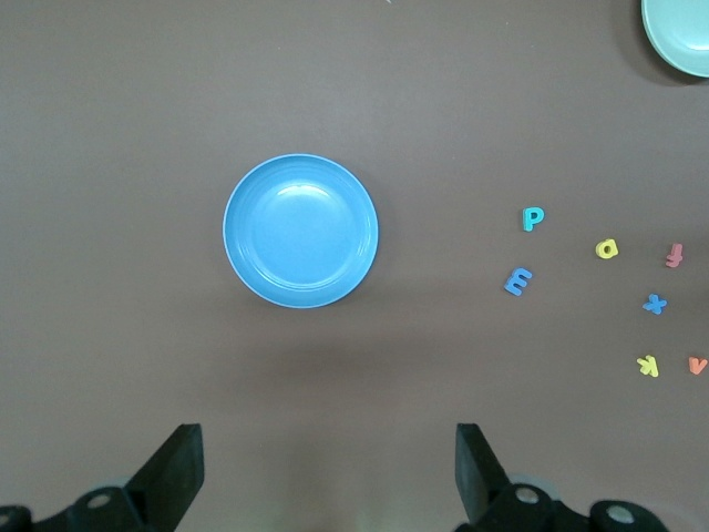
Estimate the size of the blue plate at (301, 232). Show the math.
True size ~ 19.7 cm
Edge pixels: (223, 231), (378, 231)
Apparent size = 378 - 223 = 155 px
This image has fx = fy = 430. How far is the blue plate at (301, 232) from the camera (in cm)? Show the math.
Depth = focal length * true size / apparent size = 430 * 19.7 / 155 = 54.7 cm
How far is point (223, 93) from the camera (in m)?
0.539
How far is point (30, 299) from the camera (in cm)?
57.8
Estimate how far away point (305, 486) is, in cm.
64.1
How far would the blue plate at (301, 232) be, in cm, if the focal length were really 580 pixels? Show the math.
Depth = focal length * true size / apparent size = 580 * 19.7 / 155 = 73.7 cm
